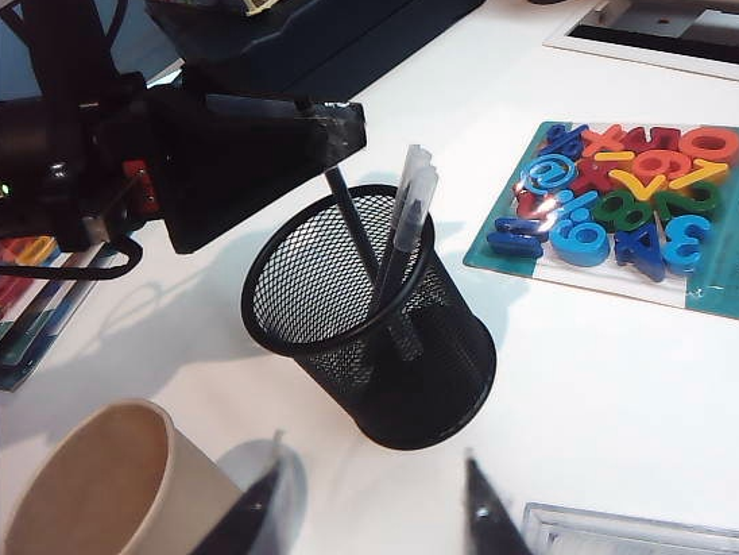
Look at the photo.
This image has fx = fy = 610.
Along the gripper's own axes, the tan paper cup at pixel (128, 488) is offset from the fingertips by 12.8cm left, 16.0cm down and 10.9cm forward.
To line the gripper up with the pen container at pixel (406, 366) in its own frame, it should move 0.4cm left and 10.4cm down.
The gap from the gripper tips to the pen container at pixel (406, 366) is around 16.6cm.
